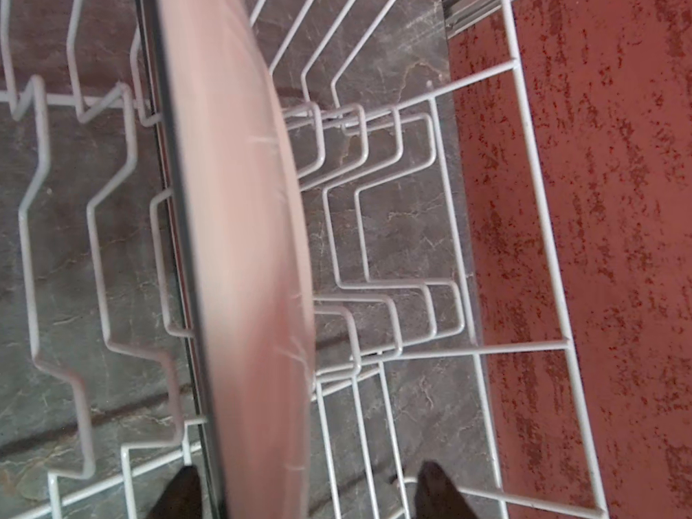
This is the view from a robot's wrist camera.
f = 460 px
Along the viewing direction, how far away is the spot at pixel (660, 211)?
[A] 378 mm [B] 660 mm
[A]
Now determine: the spot at pixel (434, 52) or the spot at pixel (81, 366), which is farther from the camera?
[A] the spot at pixel (434, 52) [B] the spot at pixel (81, 366)
[A]
Give me the range from the camera to the spot at pixel (408, 458).
[A] 218 mm [B] 145 mm [C] 327 mm [D] 492 mm
[C]
Where along the depth axis is the spot at pixel (503, 333), counting from the camera?
[A] 270 mm [B] 1473 mm [C] 837 mm [D] 475 mm
[D]
Tell me how far into the scene the spot at pixel (548, 108) sits, measured from the camera.
[A] 1519 mm [B] 1002 mm [C] 661 mm [D] 436 mm
[D]
How far is the spot at pixel (76, 312) from me, looking through this camera?
[A] 194 mm [B] 1571 mm [C] 389 mm [D] 782 mm
[A]
